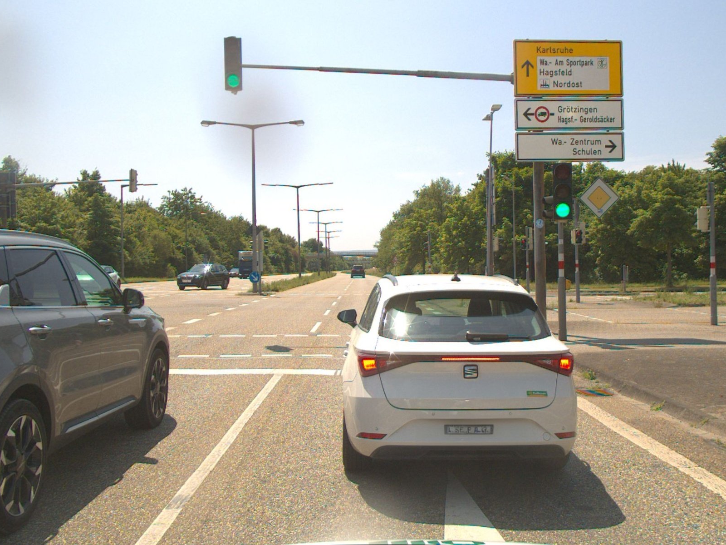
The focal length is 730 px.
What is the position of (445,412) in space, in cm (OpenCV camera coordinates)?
(53, 85, 469)

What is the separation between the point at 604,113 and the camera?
16.9m

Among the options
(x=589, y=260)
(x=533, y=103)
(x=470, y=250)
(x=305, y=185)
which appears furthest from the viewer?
(x=305, y=185)

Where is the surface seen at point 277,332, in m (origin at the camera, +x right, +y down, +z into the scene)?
(-1.99, 1.34, 17.31)

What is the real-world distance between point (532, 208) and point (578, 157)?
43.8 metres

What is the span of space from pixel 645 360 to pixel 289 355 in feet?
18.9

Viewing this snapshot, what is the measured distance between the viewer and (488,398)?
4.69 metres

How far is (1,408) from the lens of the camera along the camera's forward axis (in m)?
4.06

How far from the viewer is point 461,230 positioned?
64762 millimetres

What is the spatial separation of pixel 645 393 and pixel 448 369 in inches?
179

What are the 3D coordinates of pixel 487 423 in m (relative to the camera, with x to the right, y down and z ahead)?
(0.81, 0.94, 4.77)

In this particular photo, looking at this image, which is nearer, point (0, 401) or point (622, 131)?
point (0, 401)

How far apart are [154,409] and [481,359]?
3515 millimetres

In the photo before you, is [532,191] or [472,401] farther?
[532,191]

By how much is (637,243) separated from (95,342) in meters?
45.8

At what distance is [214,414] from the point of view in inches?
301

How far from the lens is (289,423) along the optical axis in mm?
7249

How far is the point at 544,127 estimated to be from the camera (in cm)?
1685

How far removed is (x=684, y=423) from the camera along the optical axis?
6987 millimetres

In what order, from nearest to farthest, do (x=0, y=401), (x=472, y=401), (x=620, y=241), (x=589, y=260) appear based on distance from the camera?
1. (x=0, y=401)
2. (x=472, y=401)
3. (x=620, y=241)
4. (x=589, y=260)

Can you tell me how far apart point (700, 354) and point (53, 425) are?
9.79 metres

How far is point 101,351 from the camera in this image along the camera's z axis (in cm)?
550

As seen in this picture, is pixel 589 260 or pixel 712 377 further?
pixel 589 260
